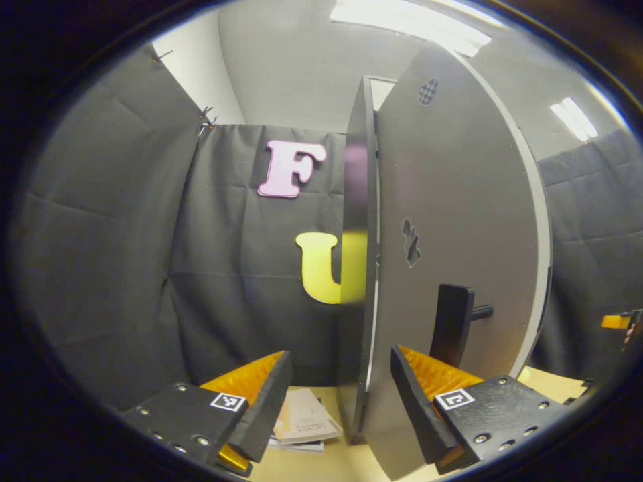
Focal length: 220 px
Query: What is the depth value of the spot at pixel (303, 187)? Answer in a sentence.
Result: The z-distance from the camera to the spot at pixel (303, 187) is 931 millimetres.
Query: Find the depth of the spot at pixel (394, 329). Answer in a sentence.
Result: Along the camera's viewing axis, the spot at pixel (394, 329) is 251 millimetres out.
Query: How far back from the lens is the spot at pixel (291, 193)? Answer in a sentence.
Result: In this image, the depth of the spot at pixel (291, 193) is roughly 911 millimetres.
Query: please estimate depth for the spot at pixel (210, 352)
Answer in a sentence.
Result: The z-distance from the camera to the spot at pixel (210, 352) is 647 millimetres.
